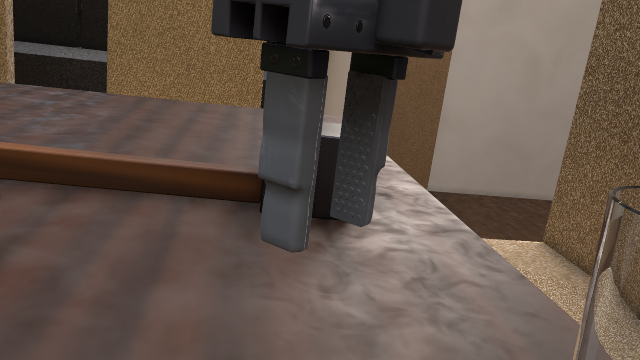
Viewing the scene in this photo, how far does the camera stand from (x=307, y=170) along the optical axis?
21.7 centimetres

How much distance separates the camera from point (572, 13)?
3381 millimetres

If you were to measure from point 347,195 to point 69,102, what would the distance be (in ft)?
2.343

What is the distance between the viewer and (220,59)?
156.5 centimetres

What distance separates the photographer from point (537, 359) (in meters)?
0.285

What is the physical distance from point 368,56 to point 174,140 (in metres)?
0.470

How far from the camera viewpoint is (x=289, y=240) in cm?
22.5

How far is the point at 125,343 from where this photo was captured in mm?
254

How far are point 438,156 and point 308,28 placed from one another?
342.8 centimetres

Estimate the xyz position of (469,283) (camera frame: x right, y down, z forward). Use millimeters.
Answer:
(102, 71, 369)

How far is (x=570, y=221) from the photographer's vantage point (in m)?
1.245

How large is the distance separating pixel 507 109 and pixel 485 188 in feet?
1.771

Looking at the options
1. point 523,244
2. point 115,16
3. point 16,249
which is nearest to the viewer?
point 16,249

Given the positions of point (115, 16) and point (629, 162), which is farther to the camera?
point (115, 16)

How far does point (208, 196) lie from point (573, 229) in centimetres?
102.1

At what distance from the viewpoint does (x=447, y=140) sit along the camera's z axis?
349.3cm

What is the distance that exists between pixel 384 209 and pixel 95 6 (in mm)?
2235

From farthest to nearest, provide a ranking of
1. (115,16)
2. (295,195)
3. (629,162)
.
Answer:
(115,16)
(629,162)
(295,195)

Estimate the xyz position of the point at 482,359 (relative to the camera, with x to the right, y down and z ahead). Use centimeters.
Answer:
(8.4, 9.3, 27.9)

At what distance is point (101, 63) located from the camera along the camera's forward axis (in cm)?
193.3

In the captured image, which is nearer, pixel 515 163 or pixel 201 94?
pixel 201 94

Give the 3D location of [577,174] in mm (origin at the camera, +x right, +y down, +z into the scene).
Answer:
(588, -13, 1233)

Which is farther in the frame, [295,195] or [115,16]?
[115,16]
